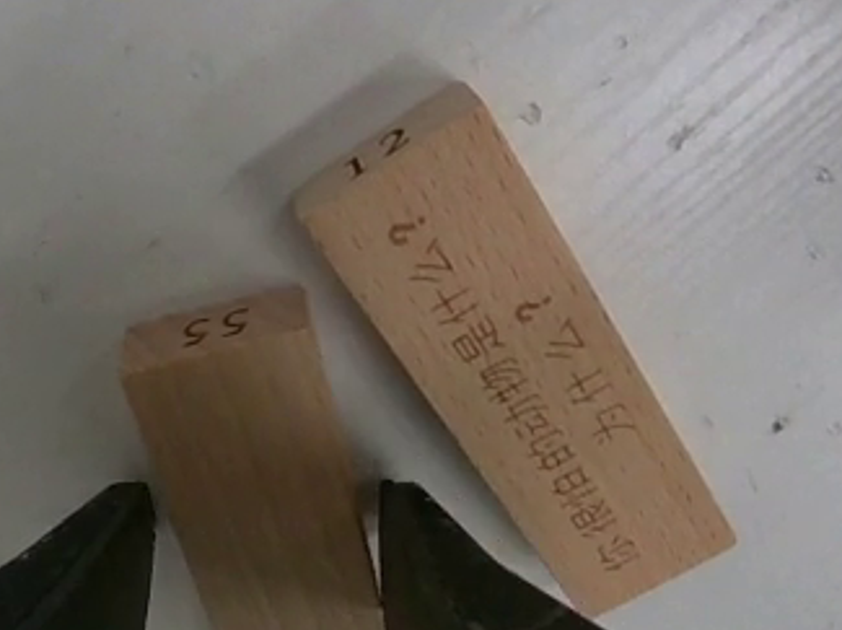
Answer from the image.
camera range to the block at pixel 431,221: 12 centimetres
